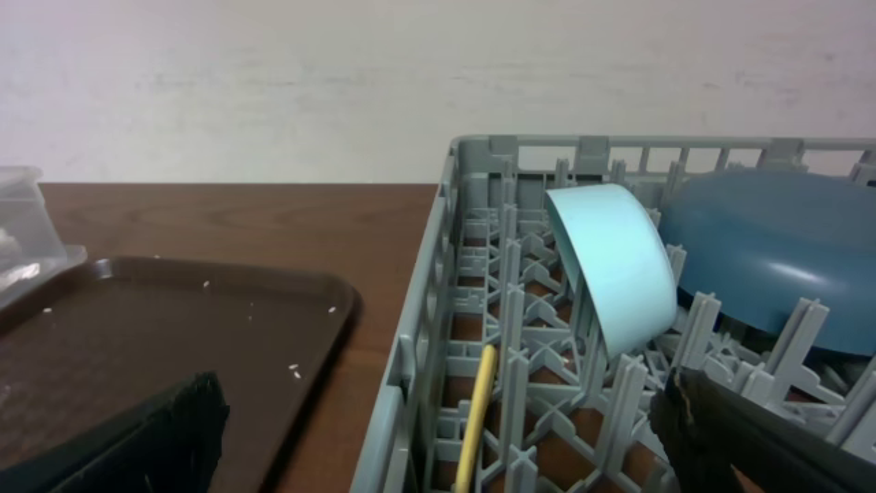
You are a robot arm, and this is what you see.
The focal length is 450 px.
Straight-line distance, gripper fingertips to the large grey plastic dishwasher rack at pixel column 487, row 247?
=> The gap between the jaw tips and the large grey plastic dishwasher rack is about 35.0cm.
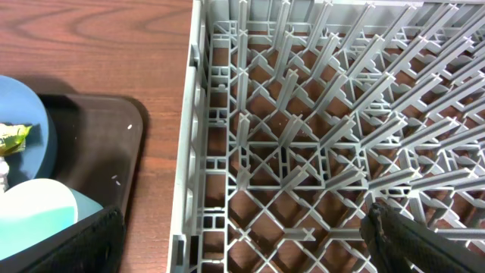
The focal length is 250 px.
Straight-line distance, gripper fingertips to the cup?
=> The gap between the jaw tips and the cup is about 23.1cm.
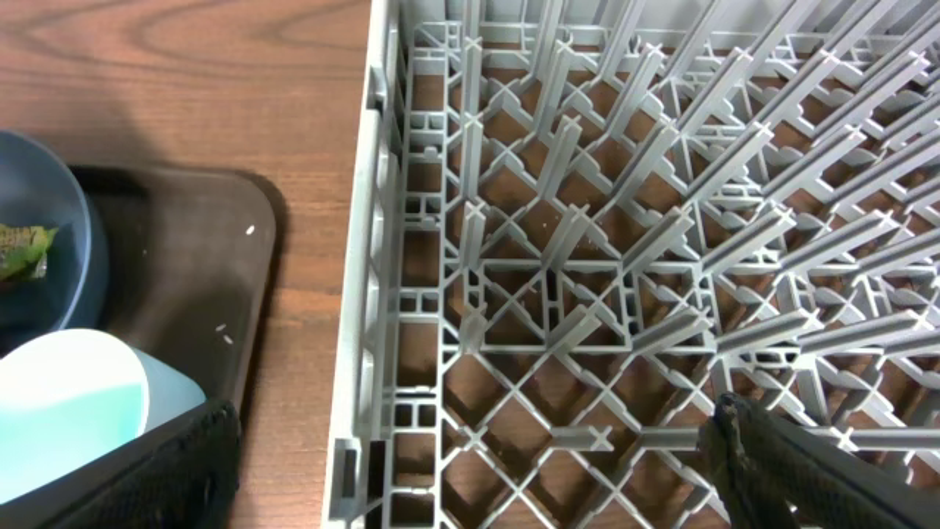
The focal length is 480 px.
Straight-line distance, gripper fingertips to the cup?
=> The gap between the jaw tips and the cup is about 23.0cm.
